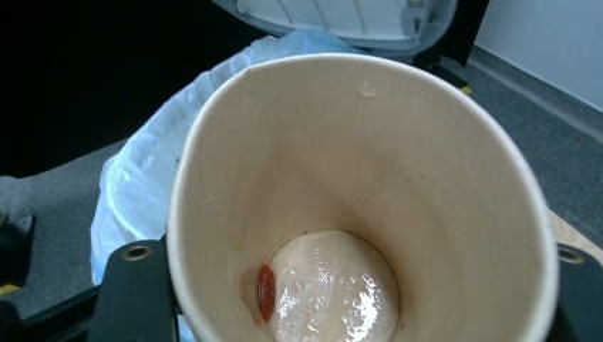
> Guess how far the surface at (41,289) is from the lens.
The camera is 112.4 cm from the surface at (41,289).
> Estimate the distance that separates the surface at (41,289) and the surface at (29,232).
Best guess: 31.7 cm.
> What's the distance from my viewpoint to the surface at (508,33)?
Estimated at 140.4 cm.
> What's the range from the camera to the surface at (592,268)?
Roughly 6.3 cm from the viewpoint.
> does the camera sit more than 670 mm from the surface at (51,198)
Yep.
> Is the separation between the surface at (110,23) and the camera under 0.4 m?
Nope.
